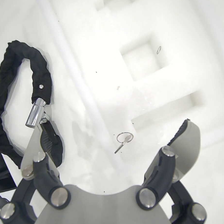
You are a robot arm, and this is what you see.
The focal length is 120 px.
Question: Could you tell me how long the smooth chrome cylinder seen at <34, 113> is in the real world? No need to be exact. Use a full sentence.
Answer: Measured end to end, the smooth chrome cylinder seen at <34, 113> is approximately 5 cm.

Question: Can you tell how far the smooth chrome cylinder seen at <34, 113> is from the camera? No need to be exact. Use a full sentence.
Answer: From the viewpoint of this photo, the smooth chrome cylinder seen at <34, 113> is 18 cm away.

